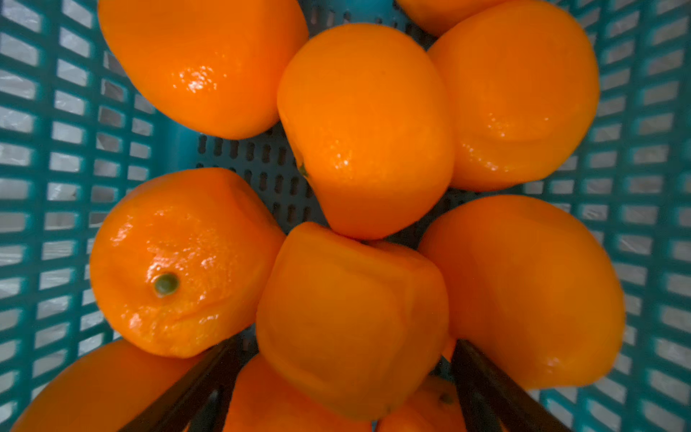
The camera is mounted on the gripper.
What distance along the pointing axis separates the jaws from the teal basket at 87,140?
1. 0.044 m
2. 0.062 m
1
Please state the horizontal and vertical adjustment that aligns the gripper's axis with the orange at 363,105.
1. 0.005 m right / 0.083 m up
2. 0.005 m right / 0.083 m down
1
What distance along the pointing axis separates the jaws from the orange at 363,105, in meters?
0.019 m
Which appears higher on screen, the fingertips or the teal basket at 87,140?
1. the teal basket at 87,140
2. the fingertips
1
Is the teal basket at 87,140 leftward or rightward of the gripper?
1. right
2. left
2
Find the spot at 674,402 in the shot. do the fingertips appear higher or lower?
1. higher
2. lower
1
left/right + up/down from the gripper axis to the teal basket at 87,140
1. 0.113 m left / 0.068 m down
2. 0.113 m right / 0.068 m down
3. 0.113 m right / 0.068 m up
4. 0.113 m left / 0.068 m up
4
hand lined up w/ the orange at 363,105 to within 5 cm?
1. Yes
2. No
2
